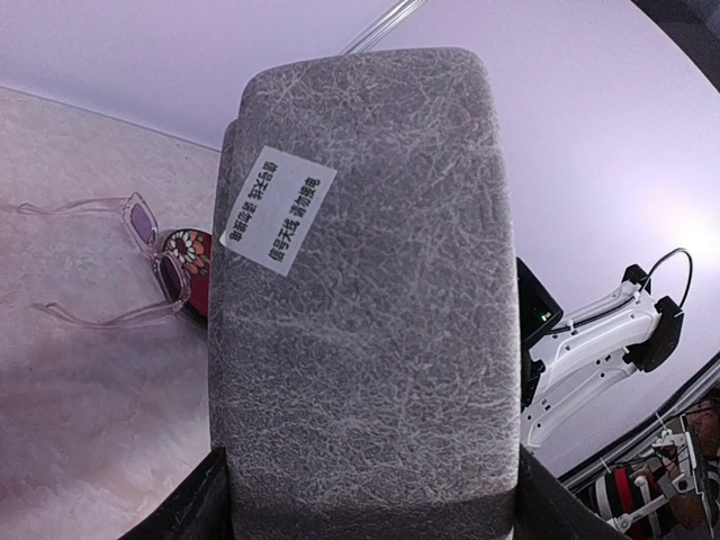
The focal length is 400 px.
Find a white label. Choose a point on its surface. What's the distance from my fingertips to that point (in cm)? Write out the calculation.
Where the fingertips would meet: at (365, 467), depth ~ 9.4 cm
White label: at (284, 191), depth ~ 8.9 cm
Ahead = object depth - fingertip depth = 8.9 - 9.4 = -0.5 cm
Right of the fingertips ~ -1.9 cm
Down from the fingertips ~ -6.9 cm
Straight-line distance = sqrt(ahead**2 + right**2 + down**2) = sqrt((-0.5)**2 + (-1.9)**2 + (-6.9)**2) = 7.2 cm
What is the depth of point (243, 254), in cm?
8.8
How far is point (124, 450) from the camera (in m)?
0.24
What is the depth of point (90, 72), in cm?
43.5
